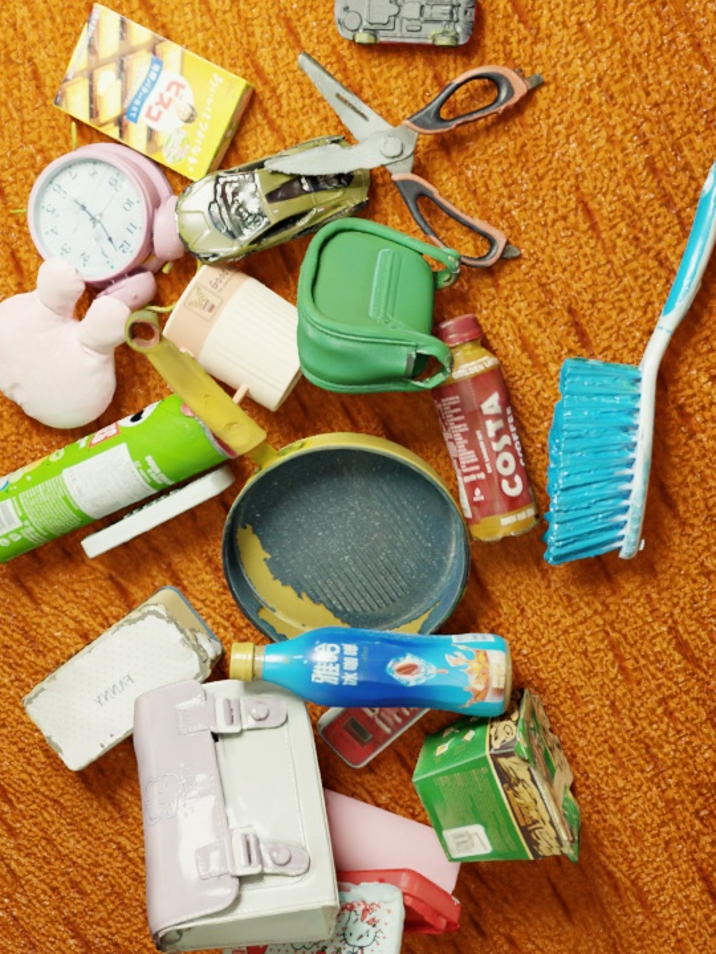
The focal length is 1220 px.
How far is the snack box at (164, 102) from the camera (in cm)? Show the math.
Edges: (72, 51), (234, 135)
Real span ~ 14.4 cm
Apparent span = sqrt((234 - 72)**2 + (135 - 51)**2) = 182 px
Depth = focal length * real span / apparent span = 1220 * 14.4 / 182 = 96.5 cm
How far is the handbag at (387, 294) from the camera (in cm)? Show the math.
Edges: (373, 221), (373, 393)
Real span ~ 12.8 cm
Apparent span = 393 - 221 = 172 px
Depth = focal length * real span / apparent span = 1220 * 12.8 / 172 = 90.8 cm
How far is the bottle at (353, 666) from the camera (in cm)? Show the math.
Edges: (228, 662), (511, 677)
Real span ~ 22.3 cm
Apparent span = sqrt((511 - 228)**2 + (677 - 662)**2) = 283 px
Depth = focal length * real span / apparent span = 1220 * 22.3 / 283 = 96.1 cm
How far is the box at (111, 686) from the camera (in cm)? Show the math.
Edges: (45, 739), (203, 621)
Real span ~ 17.2 cm
Apparent span = sqrt((203 - 45)**2 + (739 - 621)**2) = 197 px
Depth = focal length * real span / apparent span = 1220 * 17.2 / 197 = 106.5 cm
